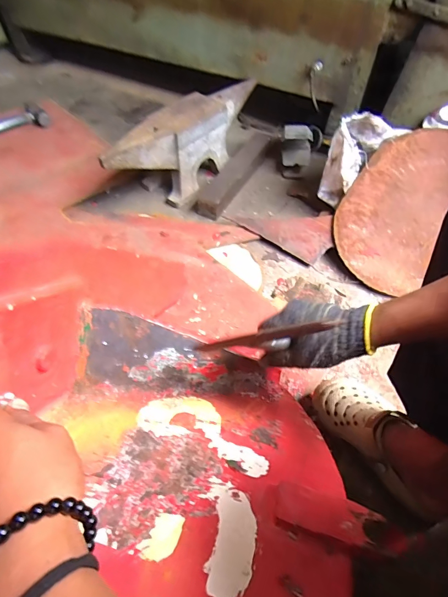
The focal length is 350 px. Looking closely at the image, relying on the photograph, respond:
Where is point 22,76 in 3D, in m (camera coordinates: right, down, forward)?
(-1.001, -1.108, 1.759)

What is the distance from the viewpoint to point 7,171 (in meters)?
1.18

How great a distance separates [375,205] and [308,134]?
1.358 ft

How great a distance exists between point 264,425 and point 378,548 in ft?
0.62

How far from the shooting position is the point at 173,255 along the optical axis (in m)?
0.94

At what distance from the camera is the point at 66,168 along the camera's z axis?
3.921ft

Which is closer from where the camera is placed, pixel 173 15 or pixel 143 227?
pixel 143 227

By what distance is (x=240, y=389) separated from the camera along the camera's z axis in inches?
21.22

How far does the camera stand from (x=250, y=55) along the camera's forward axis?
1.18 meters

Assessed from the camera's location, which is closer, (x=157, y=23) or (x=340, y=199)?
(x=340, y=199)

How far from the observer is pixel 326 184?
104.3cm

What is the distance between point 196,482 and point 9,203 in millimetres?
1052

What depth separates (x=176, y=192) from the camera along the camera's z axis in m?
1.13

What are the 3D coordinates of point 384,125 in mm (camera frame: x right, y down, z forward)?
(438, -473, 966)

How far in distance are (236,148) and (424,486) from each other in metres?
1.28

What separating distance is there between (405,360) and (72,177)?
3.636 ft

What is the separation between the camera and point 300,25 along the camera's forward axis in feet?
3.31

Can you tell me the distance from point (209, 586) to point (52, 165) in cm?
129.2

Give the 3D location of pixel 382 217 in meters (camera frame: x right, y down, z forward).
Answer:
(0.431, -0.219, 0.960)

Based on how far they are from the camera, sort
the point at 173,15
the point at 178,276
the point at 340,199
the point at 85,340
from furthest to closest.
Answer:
the point at 173,15 → the point at 340,199 → the point at 178,276 → the point at 85,340

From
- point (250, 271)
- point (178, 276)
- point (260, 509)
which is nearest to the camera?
point (260, 509)

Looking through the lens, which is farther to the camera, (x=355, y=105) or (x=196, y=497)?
(x=355, y=105)

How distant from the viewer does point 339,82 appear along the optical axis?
1092mm
